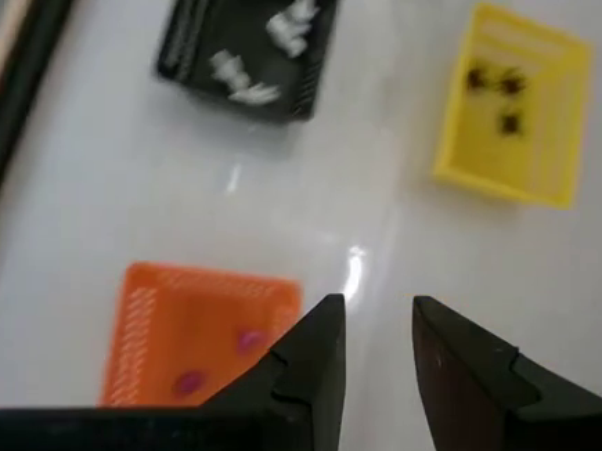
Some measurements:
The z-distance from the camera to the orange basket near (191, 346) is 33.9cm.
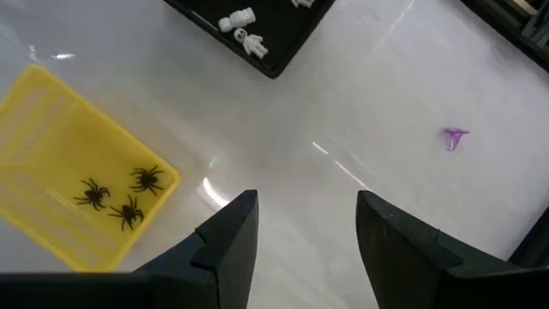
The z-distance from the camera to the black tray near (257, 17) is 30.8cm.
